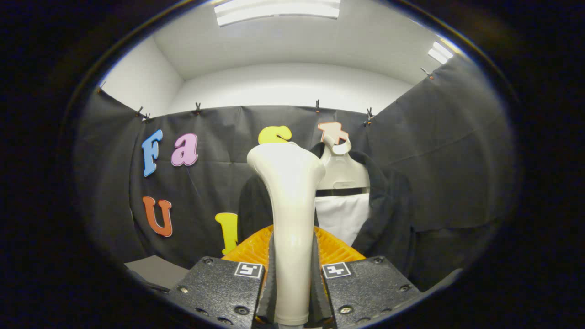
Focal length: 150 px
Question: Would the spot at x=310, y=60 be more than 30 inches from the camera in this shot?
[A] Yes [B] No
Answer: A

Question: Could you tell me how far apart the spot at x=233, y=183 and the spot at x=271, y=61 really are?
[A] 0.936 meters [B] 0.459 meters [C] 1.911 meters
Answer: C

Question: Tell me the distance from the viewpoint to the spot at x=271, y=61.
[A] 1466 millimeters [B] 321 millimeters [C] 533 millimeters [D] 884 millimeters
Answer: A

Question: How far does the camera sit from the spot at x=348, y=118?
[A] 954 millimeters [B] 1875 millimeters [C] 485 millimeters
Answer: A

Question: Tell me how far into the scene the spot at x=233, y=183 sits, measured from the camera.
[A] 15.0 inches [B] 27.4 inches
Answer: B

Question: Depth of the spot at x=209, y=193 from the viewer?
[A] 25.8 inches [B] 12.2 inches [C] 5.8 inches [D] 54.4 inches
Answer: A

